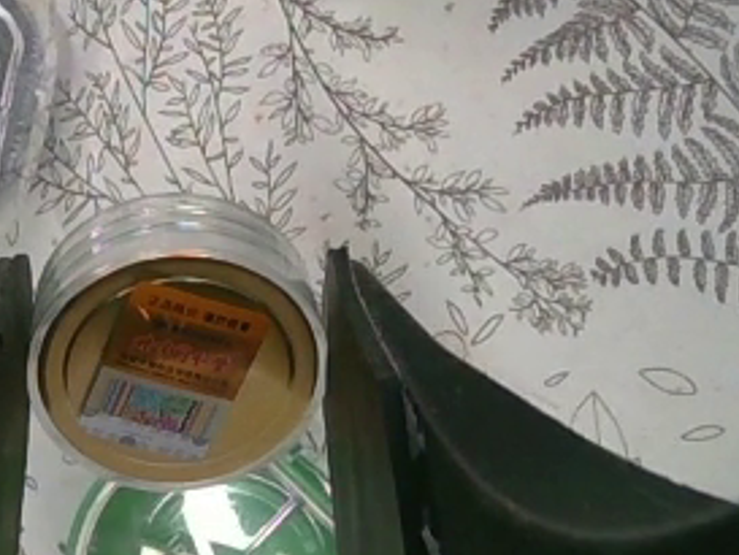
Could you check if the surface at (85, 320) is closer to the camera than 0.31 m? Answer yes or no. yes
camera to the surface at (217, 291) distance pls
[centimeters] The z-distance from the camera to the surface at (217, 291) is 13.6 cm.
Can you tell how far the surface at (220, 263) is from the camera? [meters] Relative to the camera, the surface at (220, 263) sits at a depth of 0.135 m.
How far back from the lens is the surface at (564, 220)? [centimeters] The surface at (564, 220) has a depth from the camera of 26.1 cm.
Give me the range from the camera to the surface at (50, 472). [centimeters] From where the picture was taken, the surface at (50, 472) is about 7.6 cm away.
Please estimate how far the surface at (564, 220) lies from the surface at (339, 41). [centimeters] The straight-line distance between the surface at (564, 220) and the surface at (339, 41) is 6.9 cm.
